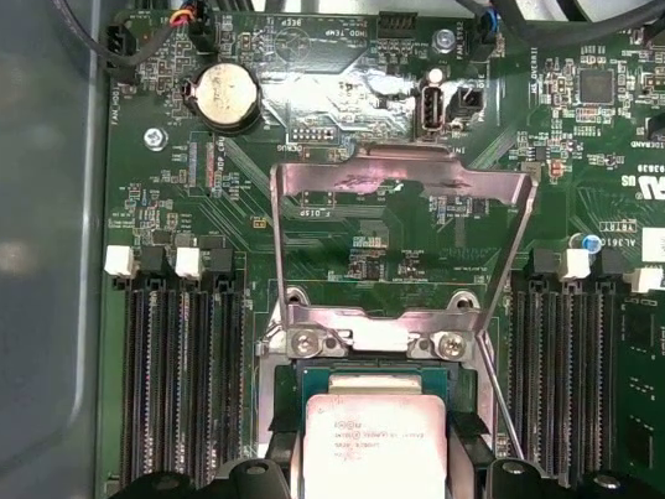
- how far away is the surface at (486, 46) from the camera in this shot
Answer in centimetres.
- Looks like 15.2 centimetres.
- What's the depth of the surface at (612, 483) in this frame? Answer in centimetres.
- Close to 9.9 centimetres.
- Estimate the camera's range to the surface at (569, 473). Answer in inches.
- Maybe 6.2 inches.
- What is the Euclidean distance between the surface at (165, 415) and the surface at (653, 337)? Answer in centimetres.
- Around 15.1 centimetres, point to point.
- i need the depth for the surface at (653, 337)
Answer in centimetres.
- Around 13.7 centimetres.
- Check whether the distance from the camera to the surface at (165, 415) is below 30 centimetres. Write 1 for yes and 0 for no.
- 1
